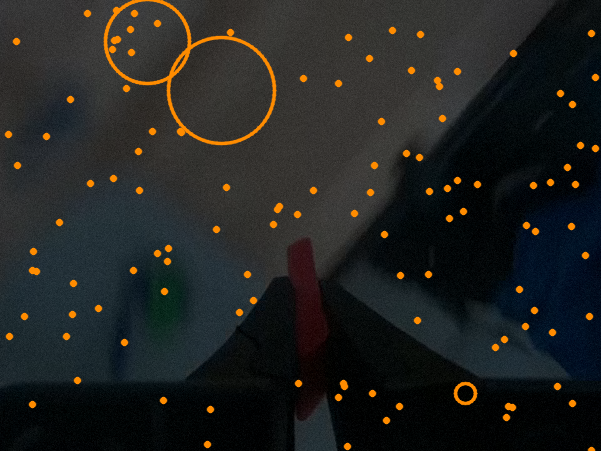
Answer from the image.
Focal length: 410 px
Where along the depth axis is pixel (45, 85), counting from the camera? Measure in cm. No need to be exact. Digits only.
20
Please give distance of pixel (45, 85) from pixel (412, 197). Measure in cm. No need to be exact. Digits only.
25
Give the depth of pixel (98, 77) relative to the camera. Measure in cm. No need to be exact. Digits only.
21
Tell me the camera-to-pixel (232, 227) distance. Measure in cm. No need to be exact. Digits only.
27
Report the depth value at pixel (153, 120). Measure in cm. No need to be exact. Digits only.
23
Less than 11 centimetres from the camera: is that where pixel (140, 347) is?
no
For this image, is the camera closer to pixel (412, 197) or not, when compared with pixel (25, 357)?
no
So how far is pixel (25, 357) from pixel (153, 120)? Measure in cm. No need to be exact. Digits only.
17
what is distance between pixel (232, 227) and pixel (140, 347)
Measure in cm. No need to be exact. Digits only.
10
